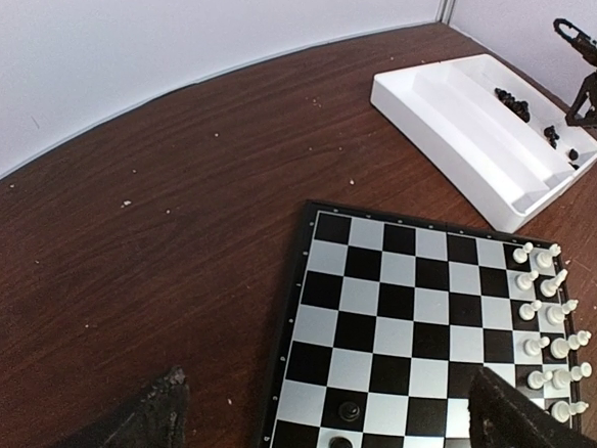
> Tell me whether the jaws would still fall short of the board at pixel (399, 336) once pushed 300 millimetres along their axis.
no
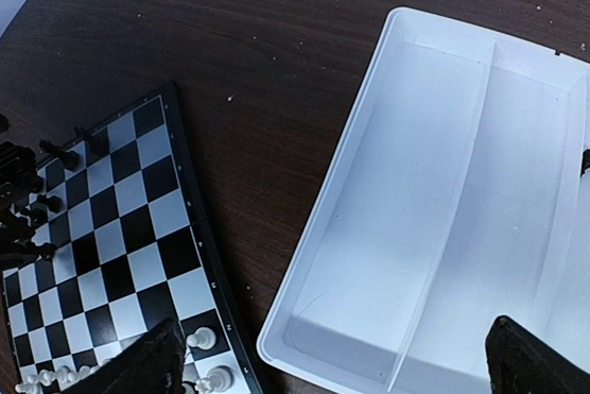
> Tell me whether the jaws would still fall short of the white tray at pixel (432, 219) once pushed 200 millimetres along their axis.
no
